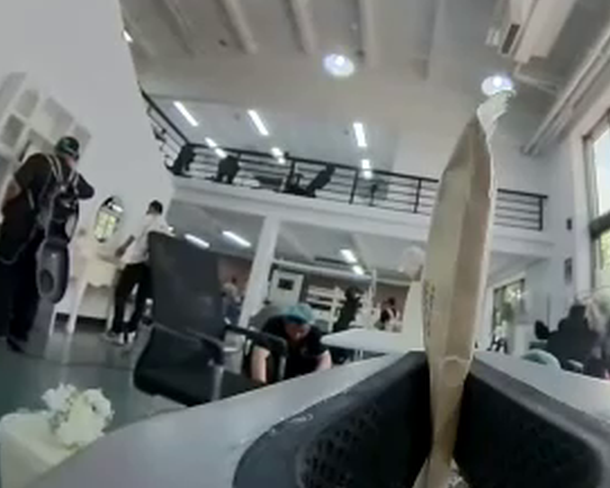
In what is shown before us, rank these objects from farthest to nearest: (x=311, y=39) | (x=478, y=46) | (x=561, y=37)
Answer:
(x=311, y=39) > (x=478, y=46) > (x=561, y=37)

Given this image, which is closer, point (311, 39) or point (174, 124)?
point (311, 39)

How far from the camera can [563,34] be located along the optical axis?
3.764m

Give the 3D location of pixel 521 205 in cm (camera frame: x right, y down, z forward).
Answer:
(394.0, -62.8, 543.4)

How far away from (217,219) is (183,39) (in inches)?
158.73

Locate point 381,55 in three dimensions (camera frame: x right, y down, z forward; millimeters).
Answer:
(1352, -3802, 6132)

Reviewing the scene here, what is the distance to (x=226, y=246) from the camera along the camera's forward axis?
868.8 centimetres

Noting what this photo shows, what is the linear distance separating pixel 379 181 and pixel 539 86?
343.4cm

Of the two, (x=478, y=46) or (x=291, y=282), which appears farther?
(x=478, y=46)

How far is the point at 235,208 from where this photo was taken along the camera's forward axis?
6777 mm

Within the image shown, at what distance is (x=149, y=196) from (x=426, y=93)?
530.3 cm

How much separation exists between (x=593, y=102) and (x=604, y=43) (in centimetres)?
105.5

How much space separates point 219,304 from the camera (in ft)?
5.598

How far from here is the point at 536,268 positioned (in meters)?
5.411

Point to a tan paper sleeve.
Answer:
(451,268)

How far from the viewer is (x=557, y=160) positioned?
492.2 cm

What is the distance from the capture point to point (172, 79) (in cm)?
768.9

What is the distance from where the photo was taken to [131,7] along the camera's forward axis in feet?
21.368
